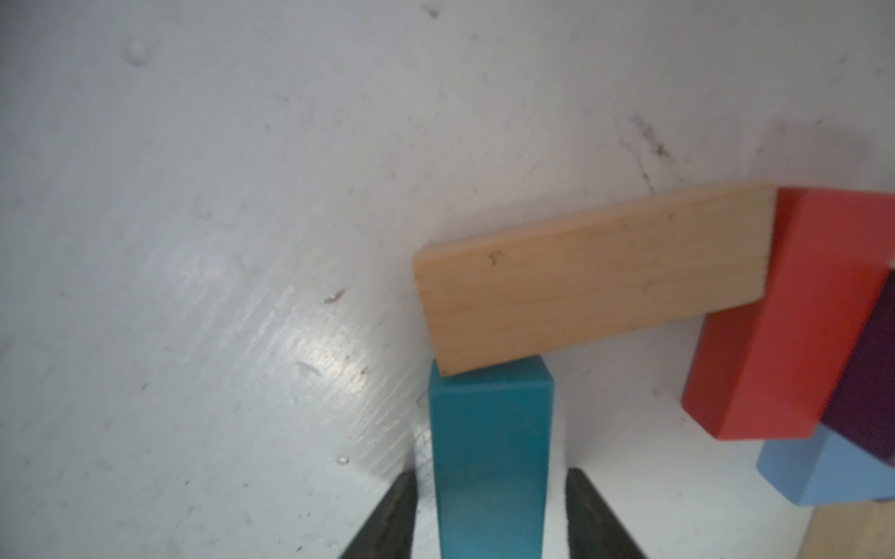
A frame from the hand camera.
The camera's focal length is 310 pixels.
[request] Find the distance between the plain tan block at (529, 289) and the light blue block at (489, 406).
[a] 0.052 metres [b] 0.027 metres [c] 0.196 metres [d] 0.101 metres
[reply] b
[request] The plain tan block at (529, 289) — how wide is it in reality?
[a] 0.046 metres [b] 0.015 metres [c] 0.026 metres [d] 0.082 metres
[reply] c
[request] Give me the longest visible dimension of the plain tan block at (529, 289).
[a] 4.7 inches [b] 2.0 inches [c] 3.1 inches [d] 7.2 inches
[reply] c
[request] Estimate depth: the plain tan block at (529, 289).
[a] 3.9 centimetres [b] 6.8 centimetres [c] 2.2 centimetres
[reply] b
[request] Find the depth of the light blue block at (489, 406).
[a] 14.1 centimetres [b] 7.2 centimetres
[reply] b
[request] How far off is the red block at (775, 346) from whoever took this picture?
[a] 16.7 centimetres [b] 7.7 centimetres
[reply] b
